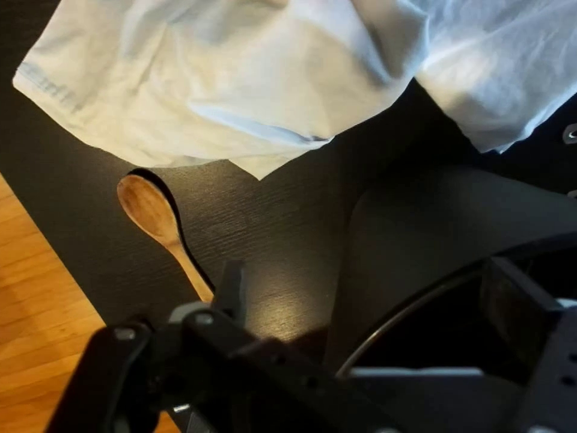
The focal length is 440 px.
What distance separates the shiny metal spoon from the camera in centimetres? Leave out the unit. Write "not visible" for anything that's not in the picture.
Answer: not visible
Point to the wooden spoon. Write "not visible" for anything that's not in the picture.
Answer: (151, 208)
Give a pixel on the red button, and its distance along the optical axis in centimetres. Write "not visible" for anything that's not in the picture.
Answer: not visible
Check the photo: how much farther is the spot at (0, 328) than the spot at (205, 236) in centimetres? Leave out the unit.
Answer: 94.3
